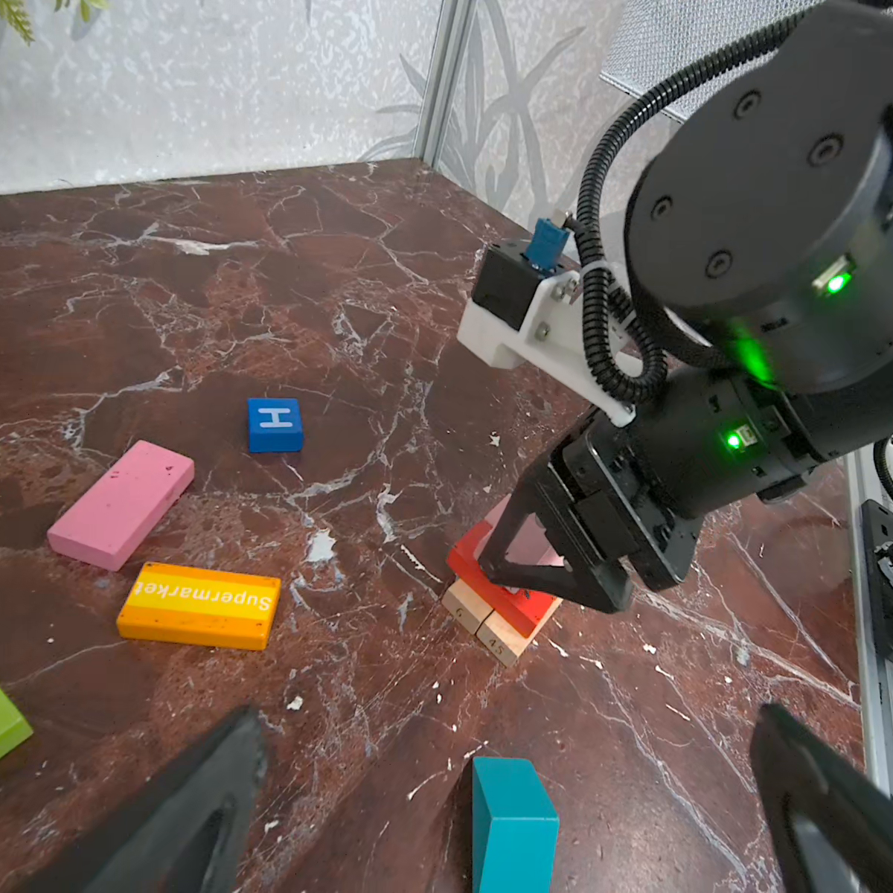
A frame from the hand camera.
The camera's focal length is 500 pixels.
Give me the width of the pale pink block at (x=121, y=507), please. Answer in a sentence. -> To grasp the pale pink block at (x=121, y=507), the gripper must open about 1.4 in.
Say which is more distant from the camera: the blue cube at (x=513, y=813) or the pale pink block at (x=121, y=507). Answer in a sentence. -> Between the blue cube at (x=513, y=813) and the pale pink block at (x=121, y=507), the greater distance from the camera belongs to the pale pink block.
Let me know the depth of the orange block at (x=186, y=606). Answer in a sentence. -> The orange block at (x=186, y=606) appears at a camera distance of 8.7 in.
